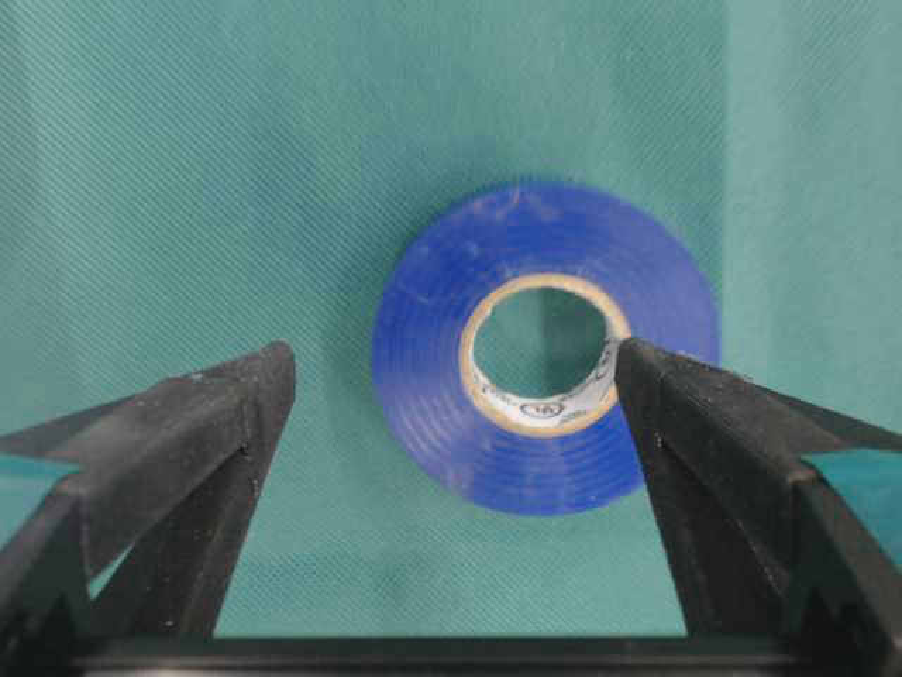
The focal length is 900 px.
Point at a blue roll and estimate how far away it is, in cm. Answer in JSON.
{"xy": [555, 454], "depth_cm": 20.1}
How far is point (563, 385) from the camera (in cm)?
21.3
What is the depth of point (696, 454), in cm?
12.2
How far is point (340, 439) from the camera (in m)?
0.22
